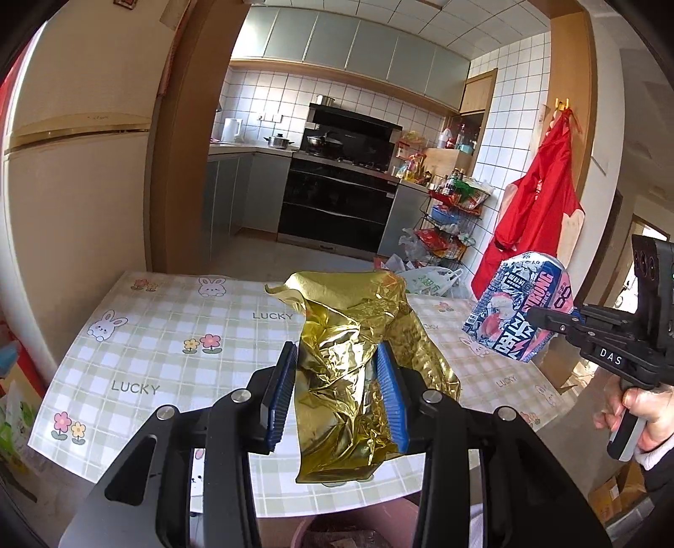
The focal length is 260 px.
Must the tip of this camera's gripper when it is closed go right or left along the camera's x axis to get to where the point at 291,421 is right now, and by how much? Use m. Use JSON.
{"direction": "left", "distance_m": 0.067}

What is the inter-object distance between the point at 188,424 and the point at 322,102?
2623 mm

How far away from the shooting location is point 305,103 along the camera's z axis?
84.37 inches

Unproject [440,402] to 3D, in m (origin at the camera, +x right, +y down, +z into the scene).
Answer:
(0.035, 0.040, 0.074)

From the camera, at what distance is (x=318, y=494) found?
0.26 m

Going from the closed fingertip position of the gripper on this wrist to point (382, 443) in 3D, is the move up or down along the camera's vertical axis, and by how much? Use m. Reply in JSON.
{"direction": "down", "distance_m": 0.040}

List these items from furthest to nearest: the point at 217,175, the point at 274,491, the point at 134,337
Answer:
the point at 217,175 > the point at 134,337 > the point at 274,491

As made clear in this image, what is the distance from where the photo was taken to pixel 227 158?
1.33m

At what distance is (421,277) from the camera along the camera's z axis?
1532 mm

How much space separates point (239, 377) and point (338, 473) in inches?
14.24

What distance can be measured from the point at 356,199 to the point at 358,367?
212.4 centimetres

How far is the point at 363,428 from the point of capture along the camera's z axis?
0.10m

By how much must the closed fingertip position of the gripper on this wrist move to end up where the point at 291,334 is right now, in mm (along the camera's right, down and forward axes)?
(-93, 82, 408)

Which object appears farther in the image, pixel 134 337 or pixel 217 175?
pixel 217 175

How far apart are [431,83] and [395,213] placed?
1.36 metres

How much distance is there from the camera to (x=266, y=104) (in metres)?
2.12

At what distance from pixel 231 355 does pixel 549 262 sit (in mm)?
489

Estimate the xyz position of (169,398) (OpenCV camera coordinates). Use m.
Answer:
(-0.261, 0.187, 0.317)

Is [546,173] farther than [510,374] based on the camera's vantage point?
Yes

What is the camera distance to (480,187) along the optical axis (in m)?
1.44

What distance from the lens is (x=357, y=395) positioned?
111 mm

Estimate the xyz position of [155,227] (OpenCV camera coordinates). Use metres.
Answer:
(-0.599, -0.174, 0.700)

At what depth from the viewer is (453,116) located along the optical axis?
204.2 cm

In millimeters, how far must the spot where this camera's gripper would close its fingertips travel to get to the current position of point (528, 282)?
174

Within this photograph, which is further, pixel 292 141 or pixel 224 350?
pixel 292 141

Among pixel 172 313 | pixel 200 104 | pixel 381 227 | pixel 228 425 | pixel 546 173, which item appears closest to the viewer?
pixel 228 425

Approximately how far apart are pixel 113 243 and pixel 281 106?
232.2 centimetres
